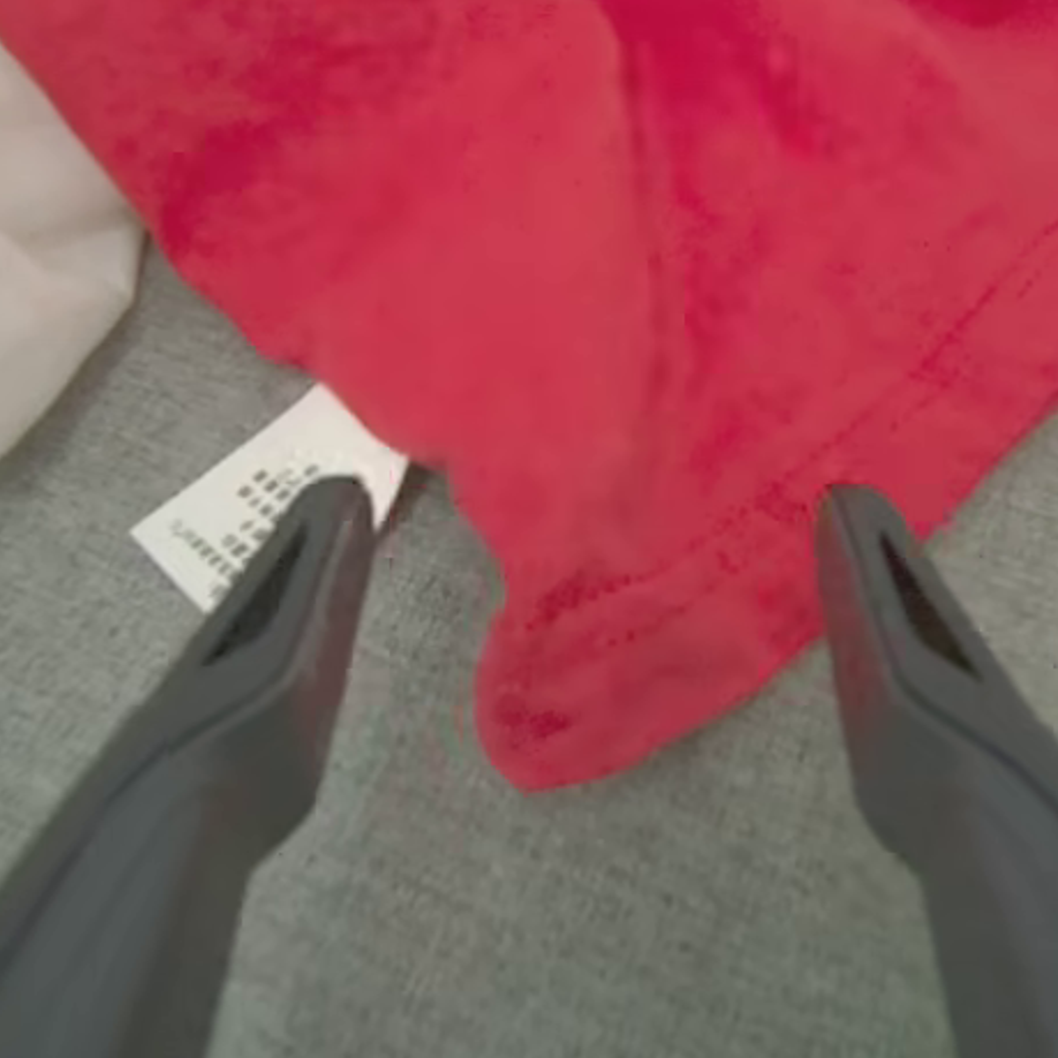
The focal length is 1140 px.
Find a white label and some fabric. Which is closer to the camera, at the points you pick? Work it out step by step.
White label: at (206, 531), depth ≈ 15.3 cm
Fabric: at (658, 5), depth ≈ 17.8 cm
Depths: 15.3 < 17.8
Answer: white label
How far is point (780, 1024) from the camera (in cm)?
11.8
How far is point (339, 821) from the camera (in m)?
0.135
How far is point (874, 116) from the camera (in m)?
0.168
